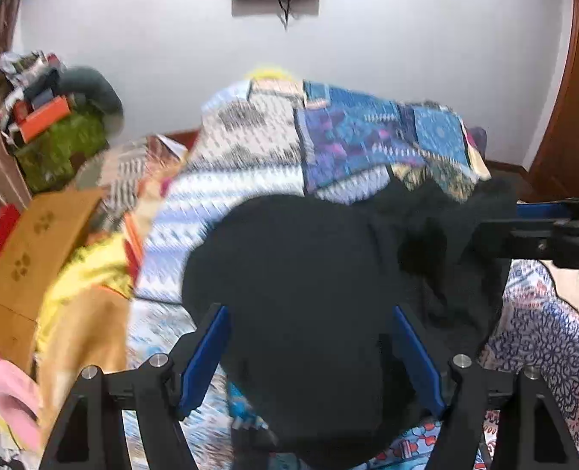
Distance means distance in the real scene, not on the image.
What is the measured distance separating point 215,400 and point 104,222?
55.8 centimetres

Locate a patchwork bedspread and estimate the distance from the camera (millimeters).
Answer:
(353,144), 396 millimeters

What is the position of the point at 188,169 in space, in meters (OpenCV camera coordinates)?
(-0.168, -0.108, 0.402)

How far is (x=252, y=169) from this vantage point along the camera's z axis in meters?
0.404

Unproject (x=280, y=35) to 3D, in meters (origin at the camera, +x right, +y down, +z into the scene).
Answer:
(-0.067, -0.973, 1.012)

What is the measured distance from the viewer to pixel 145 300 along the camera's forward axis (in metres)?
0.263

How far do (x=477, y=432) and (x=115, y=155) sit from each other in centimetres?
101.7

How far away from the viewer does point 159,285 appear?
279 mm

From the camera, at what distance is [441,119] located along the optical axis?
61.2cm

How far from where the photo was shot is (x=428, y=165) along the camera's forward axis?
0.330 meters

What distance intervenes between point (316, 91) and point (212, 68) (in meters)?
0.831

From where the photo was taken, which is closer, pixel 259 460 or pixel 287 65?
pixel 259 460

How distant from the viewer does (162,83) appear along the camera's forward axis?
3.645 feet

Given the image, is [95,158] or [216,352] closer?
[216,352]

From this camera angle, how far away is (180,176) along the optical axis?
0.400 meters

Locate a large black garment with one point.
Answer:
[302,246]

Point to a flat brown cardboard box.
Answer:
(41, 246)

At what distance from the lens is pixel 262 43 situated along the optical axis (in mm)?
1037

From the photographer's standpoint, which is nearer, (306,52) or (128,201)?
(128,201)

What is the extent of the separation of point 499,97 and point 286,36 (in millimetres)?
1431
